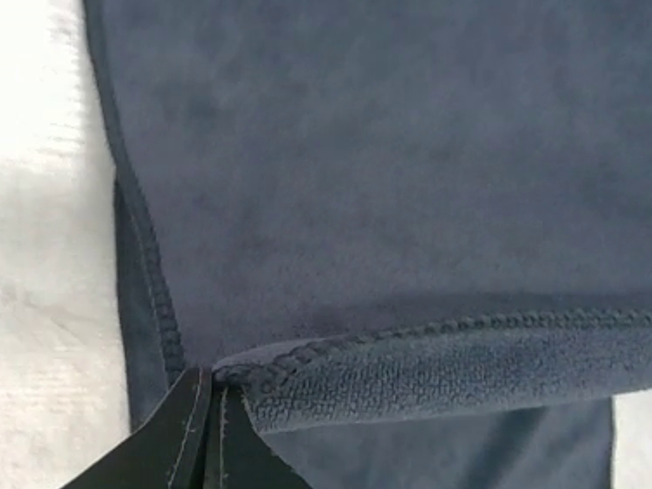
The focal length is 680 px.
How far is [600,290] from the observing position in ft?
1.142

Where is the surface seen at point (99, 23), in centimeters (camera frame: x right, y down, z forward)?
(-8.9, -8.6, 26.6)

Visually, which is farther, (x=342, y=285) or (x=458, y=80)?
(x=458, y=80)

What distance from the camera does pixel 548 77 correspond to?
352mm

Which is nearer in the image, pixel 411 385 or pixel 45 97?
pixel 411 385

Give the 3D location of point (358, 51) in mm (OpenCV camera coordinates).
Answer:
(13, -83, 307)

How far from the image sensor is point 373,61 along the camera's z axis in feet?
1.020

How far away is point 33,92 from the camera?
260 mm

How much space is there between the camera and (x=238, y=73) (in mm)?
287

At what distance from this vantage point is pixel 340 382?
0.167m

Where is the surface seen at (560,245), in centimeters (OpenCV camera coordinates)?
(11.1, 0.1, 34.5)

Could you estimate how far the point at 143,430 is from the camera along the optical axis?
0.332 ft

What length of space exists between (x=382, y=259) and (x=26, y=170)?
0.503 ft

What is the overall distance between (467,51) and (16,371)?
0.806 feet

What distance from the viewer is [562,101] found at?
356mm

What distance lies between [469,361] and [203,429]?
9.4cm

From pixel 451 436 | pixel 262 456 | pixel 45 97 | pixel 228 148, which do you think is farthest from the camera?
pixel 451 436

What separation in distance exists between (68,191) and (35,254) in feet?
0.095

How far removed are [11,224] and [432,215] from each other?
18.2 centimetres

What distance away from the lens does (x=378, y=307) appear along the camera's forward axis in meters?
0.297

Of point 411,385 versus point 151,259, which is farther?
point 151,259

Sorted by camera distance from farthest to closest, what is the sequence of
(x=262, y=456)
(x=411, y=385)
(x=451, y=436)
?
1. (x=451, y=436)
2. (x=411, y=385)
3. (x=262, y=456)

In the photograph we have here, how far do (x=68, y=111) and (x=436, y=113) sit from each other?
16.2 cm
